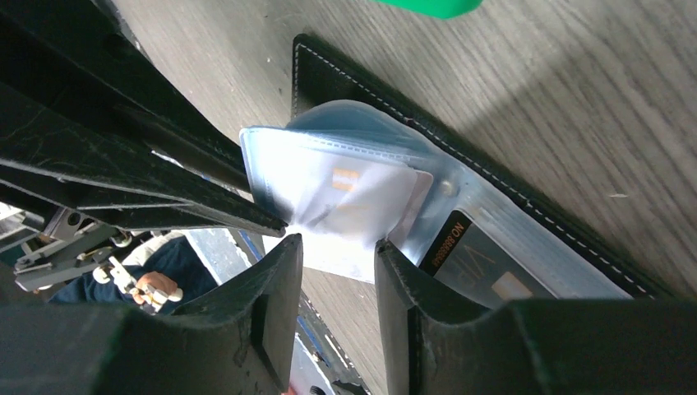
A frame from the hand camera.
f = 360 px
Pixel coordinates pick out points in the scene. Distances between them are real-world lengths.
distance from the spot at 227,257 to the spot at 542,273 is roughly 19in
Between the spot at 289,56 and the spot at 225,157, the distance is 2in.
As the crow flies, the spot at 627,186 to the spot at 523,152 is 1in.
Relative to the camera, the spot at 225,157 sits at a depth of 5in.
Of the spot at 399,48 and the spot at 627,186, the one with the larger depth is the spot at 399,48.
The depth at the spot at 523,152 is 4in.
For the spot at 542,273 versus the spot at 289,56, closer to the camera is the spot at 542,273.
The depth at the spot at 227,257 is 20in.
